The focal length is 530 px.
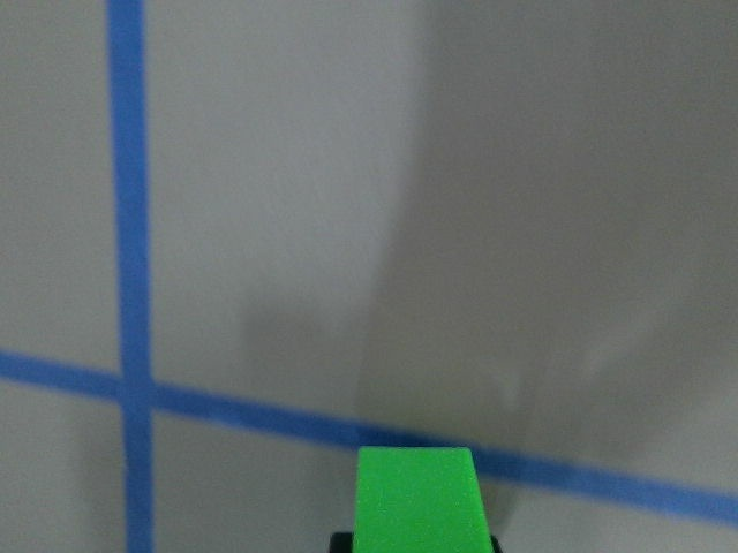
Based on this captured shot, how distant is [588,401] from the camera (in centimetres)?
15.8

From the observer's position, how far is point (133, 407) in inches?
7.10

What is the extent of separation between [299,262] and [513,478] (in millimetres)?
95

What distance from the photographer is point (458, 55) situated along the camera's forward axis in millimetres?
135

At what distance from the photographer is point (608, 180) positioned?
13.8 centimetres

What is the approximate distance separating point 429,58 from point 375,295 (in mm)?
67

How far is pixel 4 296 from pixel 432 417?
0.145 meters

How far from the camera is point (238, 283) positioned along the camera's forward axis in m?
0.163

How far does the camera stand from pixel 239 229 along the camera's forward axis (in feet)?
0.521

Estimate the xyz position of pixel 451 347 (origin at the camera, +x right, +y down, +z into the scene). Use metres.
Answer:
(0.024, 0.022, 0.160)

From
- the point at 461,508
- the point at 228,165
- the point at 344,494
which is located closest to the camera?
the point at 461,508

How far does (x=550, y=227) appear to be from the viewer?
0.481 ft

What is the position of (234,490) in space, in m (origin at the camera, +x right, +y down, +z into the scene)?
(-0.046, 0.074, 0.182)

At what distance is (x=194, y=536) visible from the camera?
0.189 m

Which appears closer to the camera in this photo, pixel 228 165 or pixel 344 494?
pixel 228 165

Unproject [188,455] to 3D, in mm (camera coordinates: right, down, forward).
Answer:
(-62, 62, 182)

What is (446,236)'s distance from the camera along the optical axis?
15.1 cm

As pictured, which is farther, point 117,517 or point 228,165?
point 117,517

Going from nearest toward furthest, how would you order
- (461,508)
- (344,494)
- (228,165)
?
(461,508) → (228,165) → (344,494)

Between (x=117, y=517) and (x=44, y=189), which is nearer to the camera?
(x=44, y=189)

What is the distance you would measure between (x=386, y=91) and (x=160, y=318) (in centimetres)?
9.9

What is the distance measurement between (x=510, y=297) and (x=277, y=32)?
96mm

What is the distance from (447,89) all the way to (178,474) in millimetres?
153
